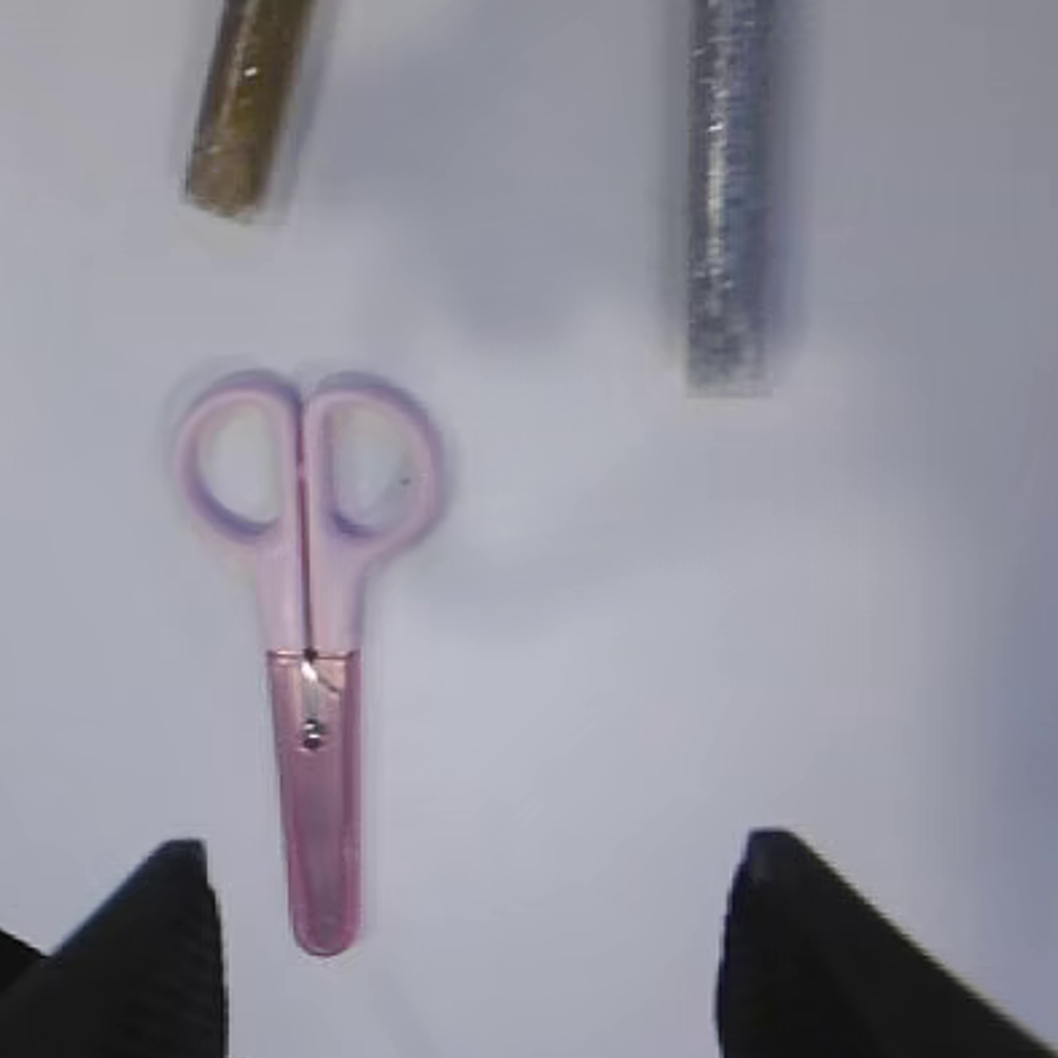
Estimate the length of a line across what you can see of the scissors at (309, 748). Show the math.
True span ≈ 12.1 cm
Endpoints: (309, 394), (309, 951)
Span in pixels = 951 - 394 = 557 px
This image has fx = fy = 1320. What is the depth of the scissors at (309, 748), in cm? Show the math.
Depth = focal length × true span / span in pixels = 1320 × 12.1 / 557 = 28.7 cm
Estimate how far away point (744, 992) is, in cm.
11.2
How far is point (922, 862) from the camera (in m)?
0.274
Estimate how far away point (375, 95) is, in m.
0.251
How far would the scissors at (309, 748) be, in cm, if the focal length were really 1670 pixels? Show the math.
Depth = focal length × true span / span in pixels = 1670 × 12.1 / 557 = 36.3 cm
